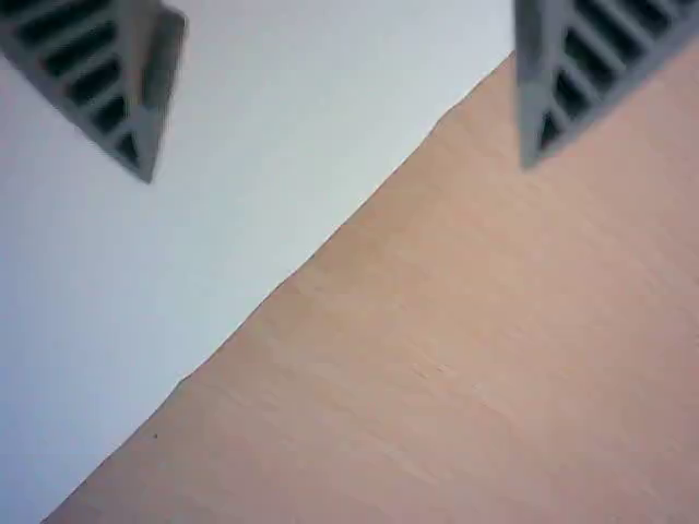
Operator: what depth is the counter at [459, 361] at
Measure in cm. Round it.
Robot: 29
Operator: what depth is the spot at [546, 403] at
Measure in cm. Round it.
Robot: 28
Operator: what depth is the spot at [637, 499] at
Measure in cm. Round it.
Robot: 25
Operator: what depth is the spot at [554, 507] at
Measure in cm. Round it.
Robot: 25
